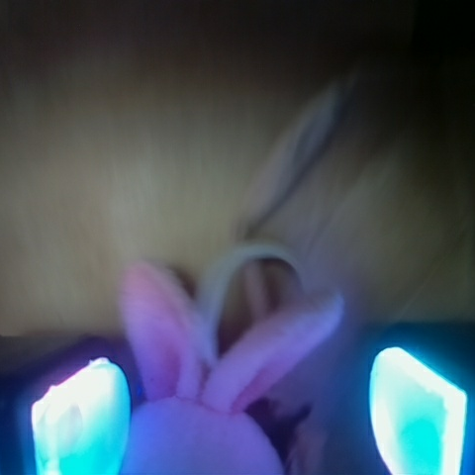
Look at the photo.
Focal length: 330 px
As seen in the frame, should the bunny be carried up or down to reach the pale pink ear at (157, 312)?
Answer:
Up.
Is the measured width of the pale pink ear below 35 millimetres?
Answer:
Yes.
